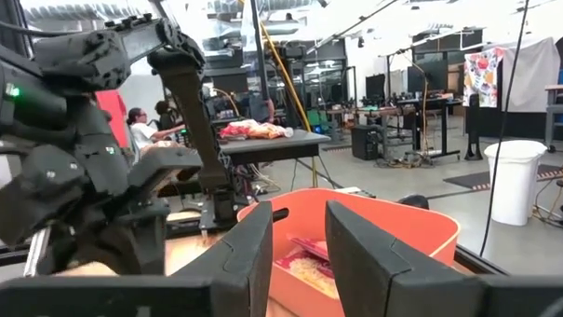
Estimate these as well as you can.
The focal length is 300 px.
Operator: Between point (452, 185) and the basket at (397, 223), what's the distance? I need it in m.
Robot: about 3.38m
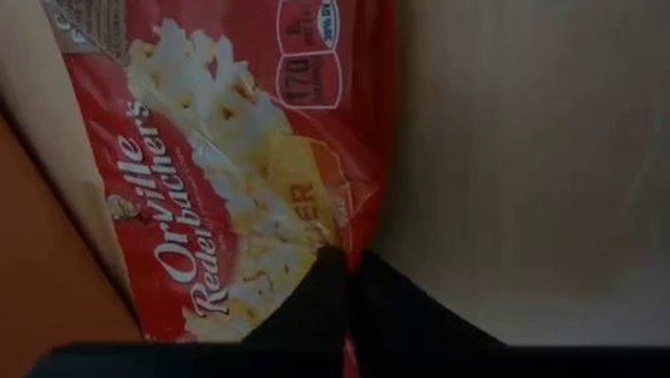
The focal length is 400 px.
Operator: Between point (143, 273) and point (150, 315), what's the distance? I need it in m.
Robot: about 0.02m
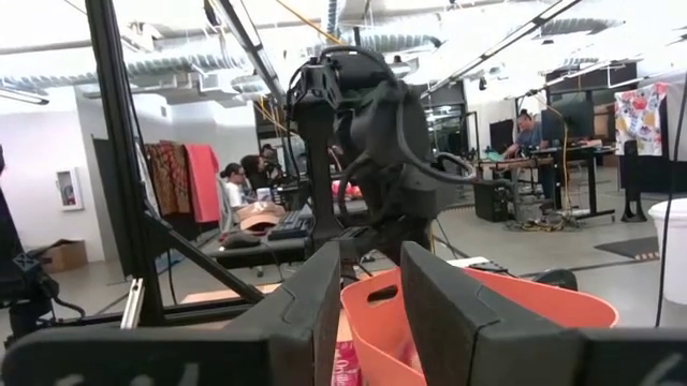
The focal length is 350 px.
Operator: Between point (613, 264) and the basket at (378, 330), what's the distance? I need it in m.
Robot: about 3.18m
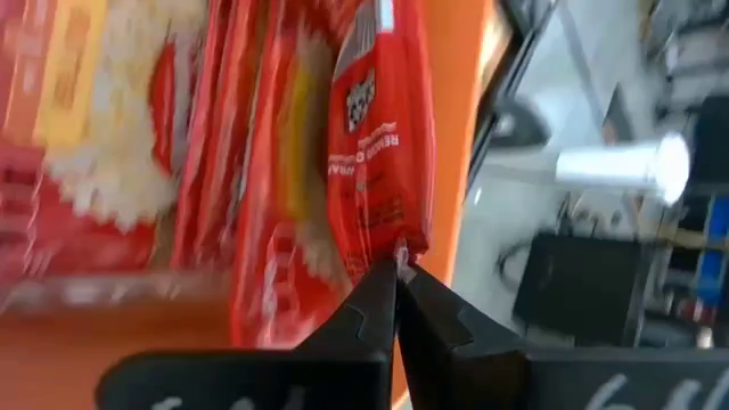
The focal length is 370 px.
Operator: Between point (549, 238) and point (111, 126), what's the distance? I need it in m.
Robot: about 2.32m
